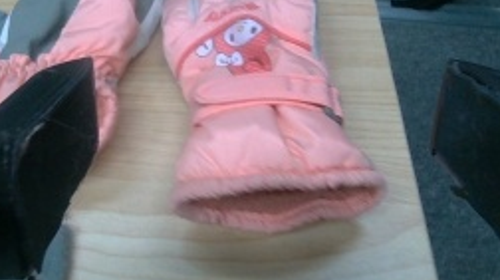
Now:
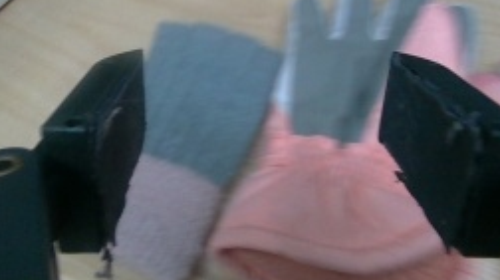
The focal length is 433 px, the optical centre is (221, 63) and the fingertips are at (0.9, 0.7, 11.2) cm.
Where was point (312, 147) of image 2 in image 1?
[9, 64]
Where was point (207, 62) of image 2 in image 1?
out of view
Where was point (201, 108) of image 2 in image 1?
out of view
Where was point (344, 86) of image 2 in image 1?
[47, 20]
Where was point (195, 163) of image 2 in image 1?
out of view
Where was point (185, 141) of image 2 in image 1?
out of view
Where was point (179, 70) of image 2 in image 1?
out of view
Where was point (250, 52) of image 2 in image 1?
out of view
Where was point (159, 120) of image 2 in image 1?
out of view
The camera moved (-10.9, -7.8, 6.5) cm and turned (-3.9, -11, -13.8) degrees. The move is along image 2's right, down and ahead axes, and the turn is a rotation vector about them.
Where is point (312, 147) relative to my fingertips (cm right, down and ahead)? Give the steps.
Same point in image 1: (9, 64)
Lens distortion: small
Without the rotation = (9, 64) rotated by (3.9, 11, 13.8) degrees = (111, -2)
Shift in x = 111 - 312 = -201 px
Pixels from centre = 111 - 221 = -110 px
Depth = (focal length × move right - pixels from centre × move ahead) / shift = (433 × (-10.9) - (-110) × 6.5) / (-201) = (-4719.7 - (-715)) / (-201) = -4004.7 / (-201) = 19.9 cm
Right of the camera = (x - centre x) × depth / focal length = (312 - 221) × 19.9 / 433 = 4.2 cm
Down from the camera = (y - centre y) × depth / focal length = (147 - 63) × 19.9 / 433 = 3.9 cm
From the fingertips = (right, down, depth) - fingertips = (4.2, 3.9, 19.9) - (0.9, 0.7, 11.2) = (3.3, 3.2, 8.7) cm
Between the fingers? no
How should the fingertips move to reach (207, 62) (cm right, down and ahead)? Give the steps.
Same point in image 1: out of view, so can't triangulate
Depth ≈ 26.8 cm
Right of the camera = (x - centre x) × depth / focal length = (207 - 221) × 26.8 / 433 = -0.9 cm
Down from the camera = (y - centre y) × depth / focal length = (62 - 63) × 26.8 / 433 = -0.1 cm
From the fingertips = (right, down, depth) - fingertips = (-0.9, -0.1, 26.8) - (0.9, 0.7, 11.2) = (-1.8, -0.8, 15.6) cm
Between the fingers? no
